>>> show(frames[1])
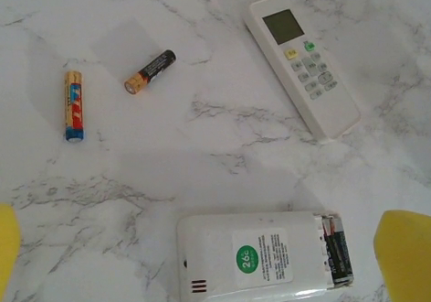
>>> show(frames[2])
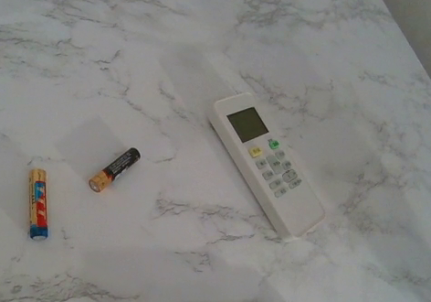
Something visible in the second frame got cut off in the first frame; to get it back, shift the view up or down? up
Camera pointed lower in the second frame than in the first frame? no
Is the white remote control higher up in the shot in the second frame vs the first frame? no
